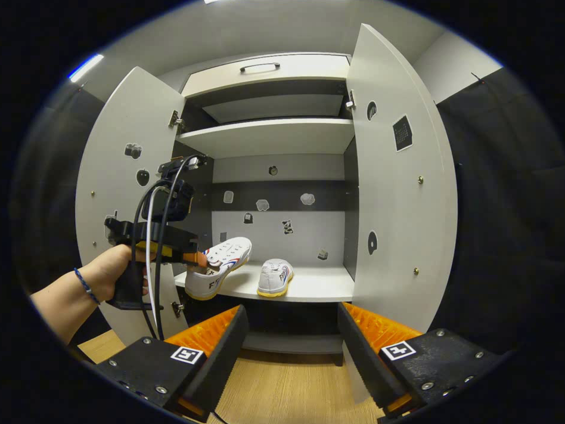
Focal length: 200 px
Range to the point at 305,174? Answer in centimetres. Approximately 66.2 cm.
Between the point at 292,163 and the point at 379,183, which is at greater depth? The point at 292,163.
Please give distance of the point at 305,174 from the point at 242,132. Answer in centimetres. Approximately 29.3 cm.
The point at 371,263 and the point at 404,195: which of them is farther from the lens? The point at 371,263.
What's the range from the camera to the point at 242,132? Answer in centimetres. Approximately 46.1 cm.
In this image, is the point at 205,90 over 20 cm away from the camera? Yes.
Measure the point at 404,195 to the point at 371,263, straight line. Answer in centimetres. Approximately 15.5 cm.
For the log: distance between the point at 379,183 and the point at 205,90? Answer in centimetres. Approximately 54.2 cm.
